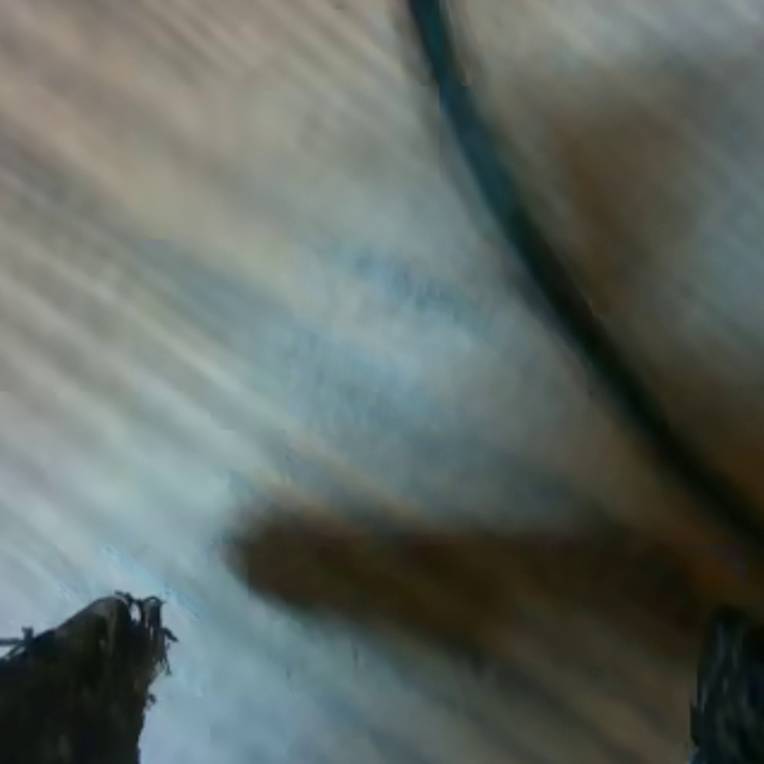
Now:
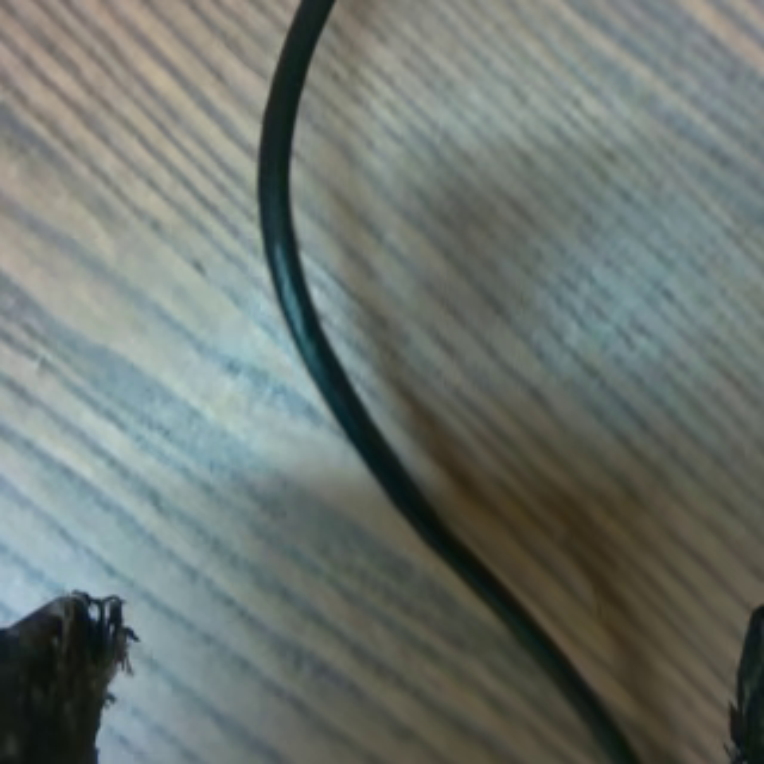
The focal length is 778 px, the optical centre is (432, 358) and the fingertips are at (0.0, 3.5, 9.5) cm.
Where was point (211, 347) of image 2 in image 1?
[334, 240]
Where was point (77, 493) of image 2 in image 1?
[178, 443]
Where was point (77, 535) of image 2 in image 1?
[180, 500]
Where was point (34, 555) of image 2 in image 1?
[135, 524]
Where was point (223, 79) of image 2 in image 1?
out of view
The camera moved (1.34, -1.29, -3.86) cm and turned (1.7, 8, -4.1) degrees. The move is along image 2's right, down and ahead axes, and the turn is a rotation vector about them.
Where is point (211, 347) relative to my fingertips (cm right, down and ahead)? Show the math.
Same point in image 1: (334, 240)
Lens distortion: small
Corrected for the turn = (334, 240) rotated by (-1.7, -8, 4.1) degrees = (230, 250)
Parallax in y = 250 - 347 = -97 px
Pixels from centre = 250 - 358 = -108 px
Depth = (focal length * move down - pixels from centre * move ahead) / parallax = (778 * (-1.29) - (-108) * (-3.86)) / (-97) = (-1003.62 - 416.88) / (-97) = -1420.5 / (-97) = 14.6 cm
Right of the camera = (x - centre x) * depth / focal length = (211 - 432) * 14.6 / 778 = -4.1 cm
Down from the camera = (y - centre y) * depth / focal length = (347 - 358) * 14.6 / 778 = -0.2 cm
From the fingertips = (right, down, depth) - fingertips = (-4.1, -0.2, 14.6) - (0.0, 3.5, 9.5) = (-4.1, -3.7, 5.1) cm
Between the fingers? no
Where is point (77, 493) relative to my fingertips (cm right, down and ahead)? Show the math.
Same point in image 1: (178, 443)
Lens distortion: small
Corrected for the turn = (178, 443) rotated by (-1.7, -8, 4.1) degrees = (43, 449)
Parallax in y = 449 - 493 = -44 px
Pixels from centre = 449 - 358 = 91 px
Depth = (focal length * move down - pixels from centre * move ahead) / parallax = (778 * (-1.29) - 91 * (-3.86)) / (-44) = (-1003.62 - (-351.26)) / (-44) = -652.36 / (-44) = 14.8 cm
Right of the camera = (x - centre x) * depth / focal length = (77 - 432) * 14.8 / 778 = -6.8 cm
Down from the camera = (y - centre y) * depth / focal length = (493 - 358) * 14.8 / 778 = 2.6 cm
From the fingertips = (right, down, depth) - fingertips = (-6.8, 2.6, 14.8) - (0.0, 3.5, 9.5) = (-6.8, -0.9, 5.3) cm
Between the fingers? no
